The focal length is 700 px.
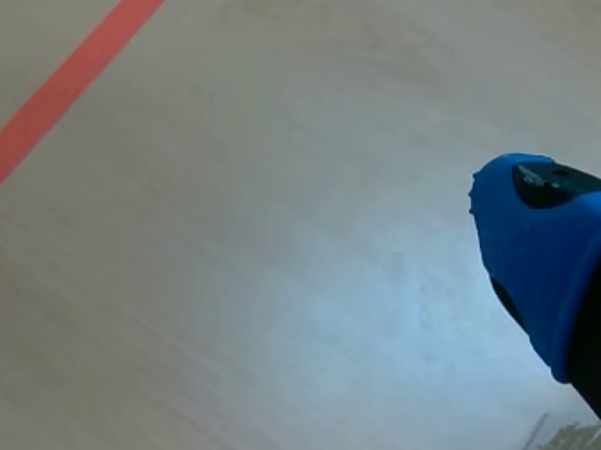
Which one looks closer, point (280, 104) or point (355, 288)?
point (355, 288)

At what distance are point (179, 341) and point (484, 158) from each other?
0.192 metres

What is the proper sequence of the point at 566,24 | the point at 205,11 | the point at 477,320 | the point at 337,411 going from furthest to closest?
the point at 566,24
the point at 205,11
the point at 477,320
the point at 337,411

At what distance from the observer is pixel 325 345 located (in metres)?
0.335

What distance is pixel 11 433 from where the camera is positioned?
0.296 metres

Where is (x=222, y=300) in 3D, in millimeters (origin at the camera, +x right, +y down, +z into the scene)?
(-38, 35, 333)

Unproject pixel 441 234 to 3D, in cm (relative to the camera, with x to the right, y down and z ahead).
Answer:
(7.2, 0.4, 36.6)

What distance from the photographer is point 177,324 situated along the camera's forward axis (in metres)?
0.325

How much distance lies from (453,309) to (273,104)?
0.142 metres

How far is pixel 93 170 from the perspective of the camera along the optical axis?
1.136 feet

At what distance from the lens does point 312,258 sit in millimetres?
349

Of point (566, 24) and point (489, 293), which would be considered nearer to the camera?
point (489, 293)

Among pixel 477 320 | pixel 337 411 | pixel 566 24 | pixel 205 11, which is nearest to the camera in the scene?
pixel 337 411

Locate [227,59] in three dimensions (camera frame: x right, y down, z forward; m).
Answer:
(-0.041, -0.093, 0.384)

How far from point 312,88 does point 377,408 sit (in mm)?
172

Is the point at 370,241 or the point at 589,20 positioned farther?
the point at 589,20

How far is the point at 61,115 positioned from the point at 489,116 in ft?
0.774

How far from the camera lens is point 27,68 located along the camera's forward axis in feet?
1.184

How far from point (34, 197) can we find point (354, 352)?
0.562 feet

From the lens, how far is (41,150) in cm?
34.5

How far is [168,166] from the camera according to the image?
0.354 metres

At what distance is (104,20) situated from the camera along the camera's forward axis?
1.250ft

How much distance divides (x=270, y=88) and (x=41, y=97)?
123 millimetres
